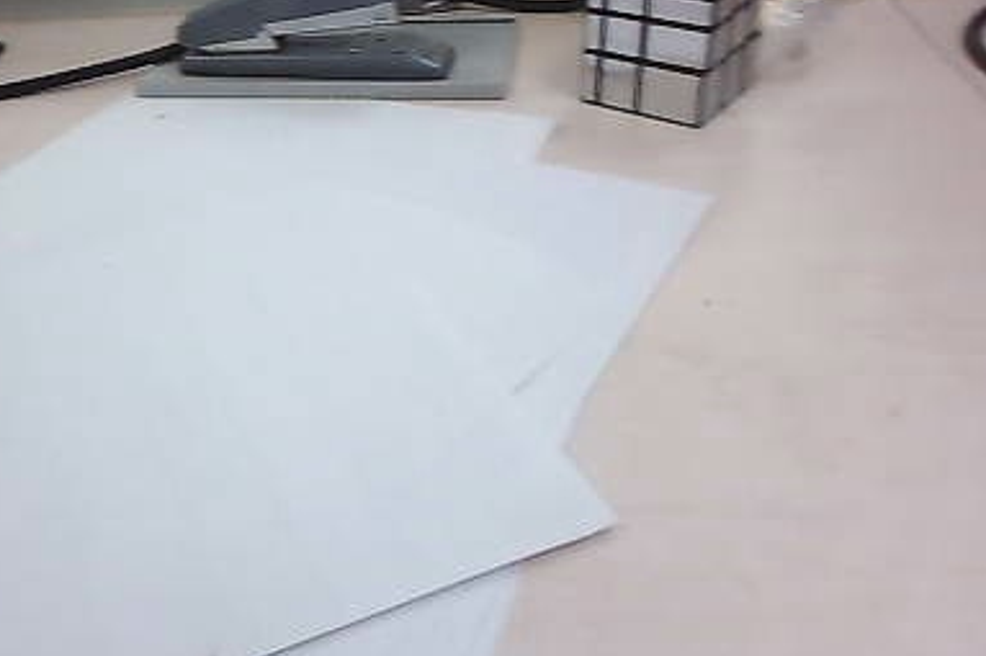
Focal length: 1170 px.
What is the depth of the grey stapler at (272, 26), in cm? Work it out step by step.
Real span ≈ 10.9 cm
Edge pixels: (184, 24), (403, 30)
Span in the image = √((403 − 184)² + (30 − 24)²) = 219 px
Depth = focal length × real span / span in the image = 1170 × 10.9 / 219 = 58.2 cm
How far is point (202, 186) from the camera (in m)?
0.486
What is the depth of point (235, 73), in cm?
57.8
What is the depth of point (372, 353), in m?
0.378
